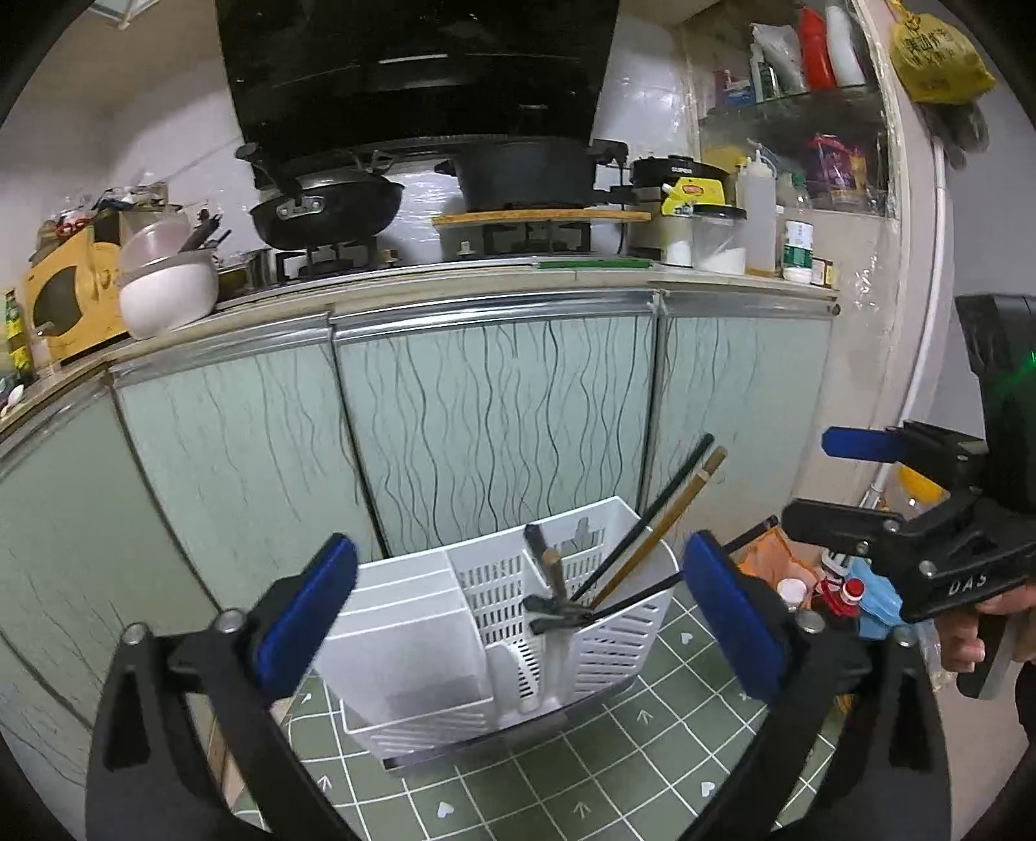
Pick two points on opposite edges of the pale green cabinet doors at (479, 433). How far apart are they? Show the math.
Physical size ≈ 43.5 cm
Endpoints: (359, 450), (646, 410)
Size in pixels = √((646 − 359)² + (450 − 410)²) = 290 px
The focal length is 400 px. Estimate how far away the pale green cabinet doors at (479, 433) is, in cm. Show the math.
Depth = focal length × physical size ÷ size in pixels = 400 × 43.5 ÷ 290 = 60.0 cm
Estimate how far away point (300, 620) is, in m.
0.072
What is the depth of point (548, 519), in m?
0.277
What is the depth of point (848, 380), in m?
0.582
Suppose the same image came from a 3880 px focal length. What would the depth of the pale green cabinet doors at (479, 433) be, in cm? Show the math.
Depth = focal length × physical size ÷ size in pixels = 3880 × 43.5 ÷ 290 = 582.0 cm
